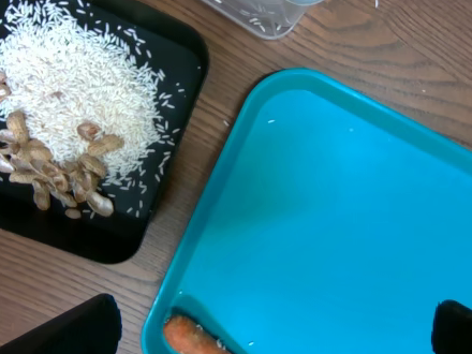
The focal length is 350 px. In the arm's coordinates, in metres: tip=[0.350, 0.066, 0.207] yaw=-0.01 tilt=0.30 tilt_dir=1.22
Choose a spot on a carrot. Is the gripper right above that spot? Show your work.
Carrot: pixel (189, 340)
Going straight down, the gripper lands at: (251, 188)
Gap right in the picture ≈ -0.054 m
Gap up in the picture ≈ -0.126 m
Picture right, in the arm's axes = (cos(yaw), sin(yaw)) = (cos(-0.01), sin(-0.01)) = (1.000, -0.010)
Picture up, in the arm's axes = (-sin(yaw), cos(yaw)) = (0.010, 1.000)
Move = gap right × picture right + gap up × picture up = -0.054 × (1.000, -0.010) + (-0.126) × (0.010, 1.000) = (-0.055, -0.125) m
Goal = tip + move = (0.350, 0.066) + (-0.055, -0.125) = (0.295, -0.059) m
Distance to move = √((-0.055)² + (-0.125)²) = 0.137 m
Lined up (within 0.02 m)? 0.137 ≥ 0.02, so no
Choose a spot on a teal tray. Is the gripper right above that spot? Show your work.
Teal tray: pixel (360, 223)
Going straight down, the gripper lands at: (251, 188)
Gap right in the picture ≈ 0.098 m
Gap up in the picture ≈ -0.034 m
Picture right, in the arm's axes = (cos(yaw), sin(yaw)) = (cos(-0.01), sin(-0.01)) = (1.000, -0.010)
Picture up, in the arm's axes = (-sin(yaw), cos(yaw)) = (0.010, 1.000)
Move = gap right × picture right + gap up × picture up = 0.098 × (1.000, -0.010) + (-0.034) × (0.010, 1.000) = (0.098, -0.035) m
Goal = tip + move = (0.350, 0.066) + (0.098, -0.035) = (0.448, 0.031) m
Distance to move = √(0.098² + (-0.035)²) = 0.104 m
Lined up (within 0.02 m)? 0.104 ≥ 0.02, so no
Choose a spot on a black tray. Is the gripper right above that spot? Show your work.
Black tray: pixel (101, 238)
Going straight down, the gripper lands at: (251, 188)
Gap right in the picture ≈ -0.125 m
Gap up in the picture ≈ -0.040 m
Picture right, in the arm's axes = (cos(yaw), sin(yaw)) = (cos(-0.01), sin(-0.01)) = (1.000, -0.010)
Picture up, in the arm's axes = (-sin(yaw), cos(yaw)) = (0.010, 1.000)
Move = gap right × picture right + gap up × picture up = -0.125 × (1.000, -0.010) + (-0.040) × (0.010, 1.000) = (-0.125, -0.039) m
Goal = tip + move = (0.350, 0.066) + (-0.125, -0.039) = (0.225, 0.027) m
Distance to move = √((-0.125)² + (-0.039)²) = 0.131 m
Lined up (within 0.02 m)? 0.131 ≥ 0.02, so no
